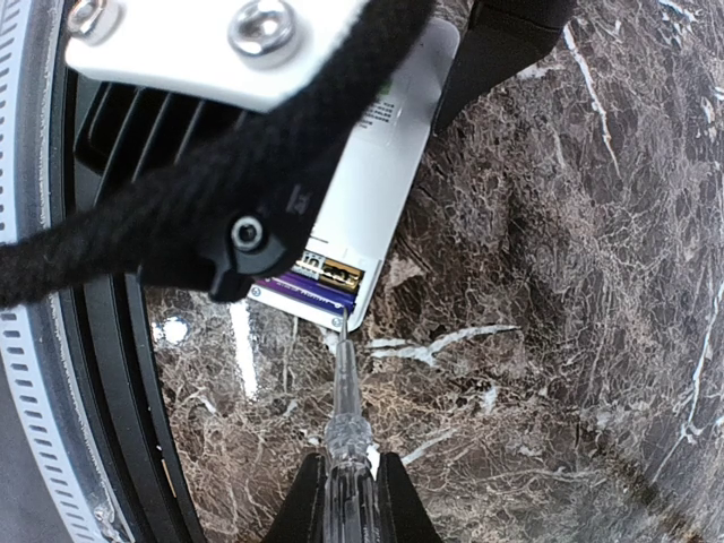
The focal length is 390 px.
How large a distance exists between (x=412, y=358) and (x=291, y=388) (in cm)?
5.9

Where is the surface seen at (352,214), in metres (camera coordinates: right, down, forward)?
(0.000, -0.023, 0.152)

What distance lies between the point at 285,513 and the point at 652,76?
256 mm

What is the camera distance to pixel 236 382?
0.587 feet

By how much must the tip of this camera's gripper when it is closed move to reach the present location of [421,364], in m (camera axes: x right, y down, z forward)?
(0.033, -0.009, 0.084)

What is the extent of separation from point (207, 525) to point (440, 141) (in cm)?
25.2

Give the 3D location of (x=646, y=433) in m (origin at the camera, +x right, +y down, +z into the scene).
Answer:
(0.191, 0.104, 0.185)

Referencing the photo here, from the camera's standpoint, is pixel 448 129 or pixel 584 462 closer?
pixel 448 129

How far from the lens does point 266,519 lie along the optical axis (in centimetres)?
19.2

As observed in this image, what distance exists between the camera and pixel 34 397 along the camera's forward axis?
0.592 ft

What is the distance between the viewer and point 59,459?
0.187 metres

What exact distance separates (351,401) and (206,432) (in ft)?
0.372

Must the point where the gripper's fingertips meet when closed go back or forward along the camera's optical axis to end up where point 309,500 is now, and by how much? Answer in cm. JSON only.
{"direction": "back", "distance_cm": 2.6}

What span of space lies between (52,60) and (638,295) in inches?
13.87

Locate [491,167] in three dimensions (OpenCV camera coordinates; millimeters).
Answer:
(63, -47, 164)

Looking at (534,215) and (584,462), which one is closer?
(534,215)

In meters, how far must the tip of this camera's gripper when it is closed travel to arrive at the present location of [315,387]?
0.087

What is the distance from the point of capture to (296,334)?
175mm

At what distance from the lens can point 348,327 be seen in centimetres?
16.3

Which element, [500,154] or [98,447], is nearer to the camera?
[500,154]

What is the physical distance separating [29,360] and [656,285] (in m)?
0.370

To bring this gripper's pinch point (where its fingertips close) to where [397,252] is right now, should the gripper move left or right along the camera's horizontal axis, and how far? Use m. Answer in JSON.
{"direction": "right", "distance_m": 0.020}

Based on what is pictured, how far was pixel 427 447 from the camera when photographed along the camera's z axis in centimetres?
18.4

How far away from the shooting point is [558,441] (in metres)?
0.184

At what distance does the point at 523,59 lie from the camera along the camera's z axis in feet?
0.256
